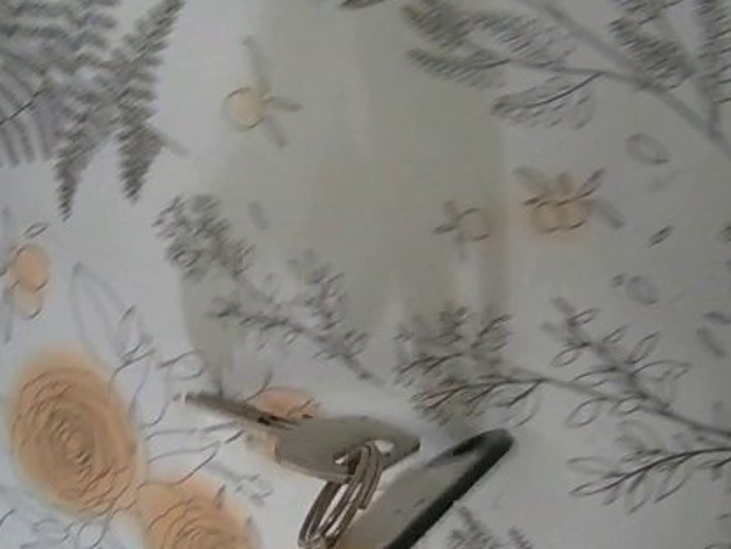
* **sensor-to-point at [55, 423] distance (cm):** 16.2
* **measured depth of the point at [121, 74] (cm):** 14.7
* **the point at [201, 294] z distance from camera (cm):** 14.6
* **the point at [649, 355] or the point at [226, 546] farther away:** point at [226, 546]
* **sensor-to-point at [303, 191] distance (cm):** 13.8
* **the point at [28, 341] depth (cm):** 16.2
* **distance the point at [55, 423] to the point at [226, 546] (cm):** 5.3
